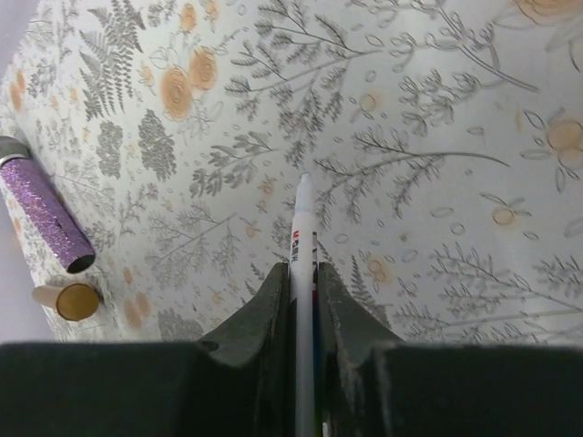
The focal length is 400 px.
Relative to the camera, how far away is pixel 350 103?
218 millimetres

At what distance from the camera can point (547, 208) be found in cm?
16.6

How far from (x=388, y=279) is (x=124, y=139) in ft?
0.97

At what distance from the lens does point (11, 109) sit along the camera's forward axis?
0.59 metres

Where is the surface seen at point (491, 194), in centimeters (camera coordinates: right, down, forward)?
(9.3, -1.1, 17.9)

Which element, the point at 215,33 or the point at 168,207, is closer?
the point at 215,33

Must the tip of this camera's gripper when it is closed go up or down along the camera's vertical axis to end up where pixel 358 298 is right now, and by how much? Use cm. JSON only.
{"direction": "down", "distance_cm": 3.0}

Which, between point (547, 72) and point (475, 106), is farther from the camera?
point (475, 106)

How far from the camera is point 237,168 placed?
292 millimetres

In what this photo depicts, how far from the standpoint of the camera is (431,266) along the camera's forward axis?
0.682 ft

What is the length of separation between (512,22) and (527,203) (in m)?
0.08

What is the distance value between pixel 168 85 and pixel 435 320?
26.7 centimetres

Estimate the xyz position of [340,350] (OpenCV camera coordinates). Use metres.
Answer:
(0.008, 0.023, 0.067)

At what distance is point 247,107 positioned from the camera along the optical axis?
0.27m

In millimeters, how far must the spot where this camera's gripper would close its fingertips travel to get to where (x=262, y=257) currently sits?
150

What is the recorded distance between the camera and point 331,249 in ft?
0.82

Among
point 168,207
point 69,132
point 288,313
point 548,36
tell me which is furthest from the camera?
point 69,132

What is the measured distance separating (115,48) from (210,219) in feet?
0.61

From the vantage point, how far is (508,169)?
172mm

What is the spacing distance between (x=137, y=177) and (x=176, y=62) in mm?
131

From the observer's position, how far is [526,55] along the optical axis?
0.519ft

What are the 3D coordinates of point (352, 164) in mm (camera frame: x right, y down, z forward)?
(35, -31, 226)

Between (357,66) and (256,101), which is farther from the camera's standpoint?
(256,101)

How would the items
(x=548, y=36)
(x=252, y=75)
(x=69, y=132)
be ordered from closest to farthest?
(x=548, y=36) → (x=252, y=75) → (x=69, y=132)

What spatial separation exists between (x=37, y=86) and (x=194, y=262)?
1.117 ft

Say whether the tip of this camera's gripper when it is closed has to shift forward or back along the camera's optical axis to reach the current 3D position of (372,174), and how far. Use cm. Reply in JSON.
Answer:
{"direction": "forward", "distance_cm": 7.0}

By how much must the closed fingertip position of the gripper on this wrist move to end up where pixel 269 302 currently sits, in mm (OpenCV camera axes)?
(-10, 1, -52)
